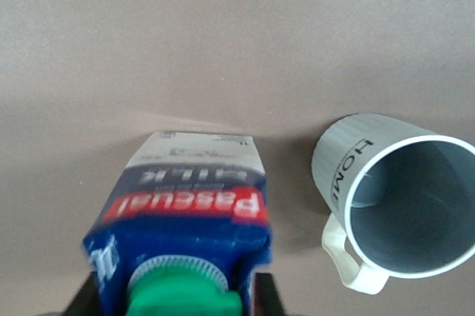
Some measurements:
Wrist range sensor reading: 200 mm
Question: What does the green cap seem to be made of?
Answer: The green cap seems to be made of plastic.

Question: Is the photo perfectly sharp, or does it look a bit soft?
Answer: It looks a bit soft, especially around the green cap near the bottom.

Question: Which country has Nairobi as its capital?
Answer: Nairobi is the capital of Kenya.

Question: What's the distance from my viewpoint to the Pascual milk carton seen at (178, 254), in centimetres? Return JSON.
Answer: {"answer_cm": 13.1}

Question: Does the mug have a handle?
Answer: Yes, the mug has a handle.

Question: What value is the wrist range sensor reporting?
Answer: The wrist range sensor is reporting 200 mm.

